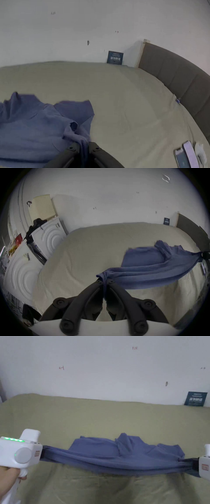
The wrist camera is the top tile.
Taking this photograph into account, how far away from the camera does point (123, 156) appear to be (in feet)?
0.733

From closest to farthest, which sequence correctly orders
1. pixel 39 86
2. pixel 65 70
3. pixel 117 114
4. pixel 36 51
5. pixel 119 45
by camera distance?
pixel 117 114 → pixel 39 86 → pixel 65 70 → pixel 36 51 → pixel 119 45

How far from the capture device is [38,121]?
206 millimetres

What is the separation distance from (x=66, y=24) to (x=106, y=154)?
3.112 feet

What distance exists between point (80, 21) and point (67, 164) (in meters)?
0.960

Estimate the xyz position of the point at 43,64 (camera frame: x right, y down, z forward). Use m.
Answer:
(-0.506, -0.182, 0.693)

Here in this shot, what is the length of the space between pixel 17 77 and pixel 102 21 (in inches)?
33.44

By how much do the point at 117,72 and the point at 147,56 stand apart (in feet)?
1.362

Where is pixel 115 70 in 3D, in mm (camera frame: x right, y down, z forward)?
(89, -116, 805)

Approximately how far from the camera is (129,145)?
261 mm

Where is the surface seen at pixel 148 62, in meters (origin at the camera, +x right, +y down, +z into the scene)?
(0.438, -0.218, 0.910)

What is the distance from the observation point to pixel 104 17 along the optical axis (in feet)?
2.600

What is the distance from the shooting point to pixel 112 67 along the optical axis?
86.0 cm

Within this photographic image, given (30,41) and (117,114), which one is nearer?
(117,114)

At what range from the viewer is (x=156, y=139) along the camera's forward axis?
29.2 centimetres

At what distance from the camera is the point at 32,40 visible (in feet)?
2.193

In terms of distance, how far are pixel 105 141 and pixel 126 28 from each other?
1020 mm

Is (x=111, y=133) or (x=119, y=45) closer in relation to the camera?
(x=111, y=133)

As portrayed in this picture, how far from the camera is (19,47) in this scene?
0.643 metres

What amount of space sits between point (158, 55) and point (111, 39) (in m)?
0.472

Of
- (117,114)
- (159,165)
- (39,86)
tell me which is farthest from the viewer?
(39,86)

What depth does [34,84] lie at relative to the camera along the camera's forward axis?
0.424 metres

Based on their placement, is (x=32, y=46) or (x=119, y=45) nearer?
(x=32, y=46)
